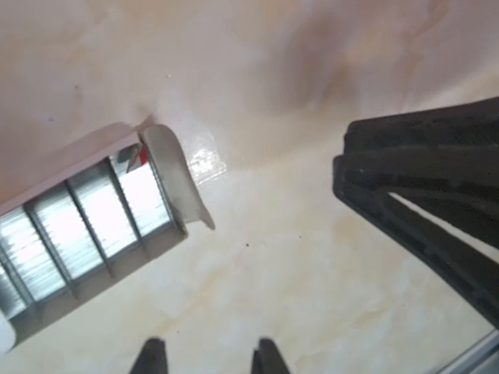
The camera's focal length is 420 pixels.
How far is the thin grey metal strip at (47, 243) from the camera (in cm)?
14.5
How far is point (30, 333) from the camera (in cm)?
13.8
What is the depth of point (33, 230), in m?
0.130
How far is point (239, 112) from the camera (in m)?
0.152
